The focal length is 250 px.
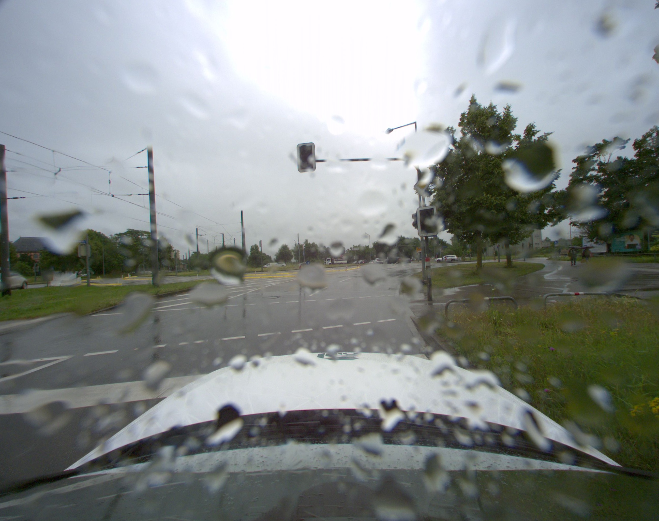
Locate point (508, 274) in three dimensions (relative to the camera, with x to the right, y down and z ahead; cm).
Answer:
(1113, 100, 1578)

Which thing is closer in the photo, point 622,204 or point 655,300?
point 655,300

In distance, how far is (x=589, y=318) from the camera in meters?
4.12

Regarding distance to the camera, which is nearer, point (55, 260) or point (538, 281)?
point (538, 281)

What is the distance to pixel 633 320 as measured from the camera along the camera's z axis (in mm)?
4091

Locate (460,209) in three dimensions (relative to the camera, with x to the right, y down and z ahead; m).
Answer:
(7.85, -3.05, 15.30)

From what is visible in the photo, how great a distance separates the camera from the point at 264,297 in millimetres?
10104

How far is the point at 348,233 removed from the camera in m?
45.3

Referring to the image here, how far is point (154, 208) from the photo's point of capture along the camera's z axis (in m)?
14.7

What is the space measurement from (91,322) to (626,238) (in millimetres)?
52644

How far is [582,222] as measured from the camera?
3620 cm

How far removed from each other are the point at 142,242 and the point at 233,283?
73203 mm

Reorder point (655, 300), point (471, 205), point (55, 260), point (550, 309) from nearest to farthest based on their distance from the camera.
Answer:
point (550, 309) → point (655, 300) → point (471, 205) → point (55, 260)

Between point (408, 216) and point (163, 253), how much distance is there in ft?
272

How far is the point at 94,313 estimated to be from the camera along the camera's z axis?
307 inches

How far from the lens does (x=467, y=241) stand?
74.6ft

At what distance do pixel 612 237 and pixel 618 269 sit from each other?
86.1 feet

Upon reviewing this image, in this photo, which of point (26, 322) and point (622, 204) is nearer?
point (26, 322)

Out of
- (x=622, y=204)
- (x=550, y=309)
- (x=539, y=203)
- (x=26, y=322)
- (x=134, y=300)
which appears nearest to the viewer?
(x=550, y=309)

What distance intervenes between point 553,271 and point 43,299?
29905mm

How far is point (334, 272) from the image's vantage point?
25.4 m

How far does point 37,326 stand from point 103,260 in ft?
266

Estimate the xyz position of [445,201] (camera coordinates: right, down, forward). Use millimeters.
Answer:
(6841, -3480, 15136)
